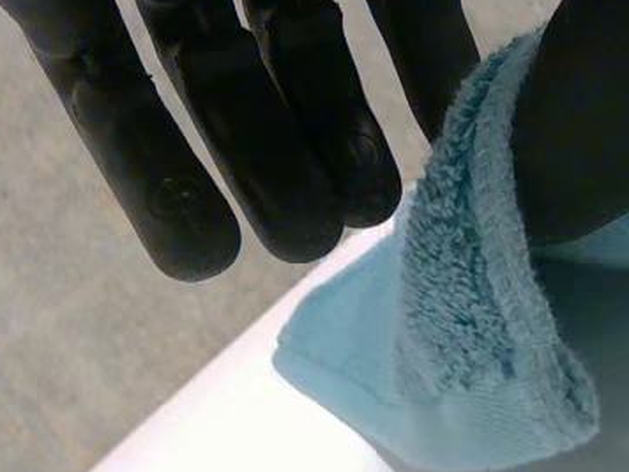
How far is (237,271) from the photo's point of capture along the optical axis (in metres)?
0.632

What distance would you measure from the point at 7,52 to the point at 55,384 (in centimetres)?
27.6

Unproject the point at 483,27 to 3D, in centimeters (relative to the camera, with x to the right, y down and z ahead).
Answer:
(16.2, -20.0, 66.2)

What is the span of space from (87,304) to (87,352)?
4.2 centimetres

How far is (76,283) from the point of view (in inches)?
23.88

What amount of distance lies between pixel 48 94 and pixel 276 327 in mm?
266

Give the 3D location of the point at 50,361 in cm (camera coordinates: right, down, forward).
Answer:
(-22.4, 10.8, 60.7)

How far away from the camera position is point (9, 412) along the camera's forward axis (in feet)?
1.981

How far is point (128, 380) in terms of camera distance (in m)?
0.621

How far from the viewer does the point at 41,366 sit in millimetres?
606

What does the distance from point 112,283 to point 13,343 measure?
94mm

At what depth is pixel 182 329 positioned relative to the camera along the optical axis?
2.055 feet

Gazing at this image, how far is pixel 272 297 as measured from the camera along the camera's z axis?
639mm

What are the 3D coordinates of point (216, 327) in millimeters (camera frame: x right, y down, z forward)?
(-87, 83, 632)

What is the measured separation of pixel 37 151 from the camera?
59.3cm

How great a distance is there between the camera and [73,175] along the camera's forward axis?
23.64 inches
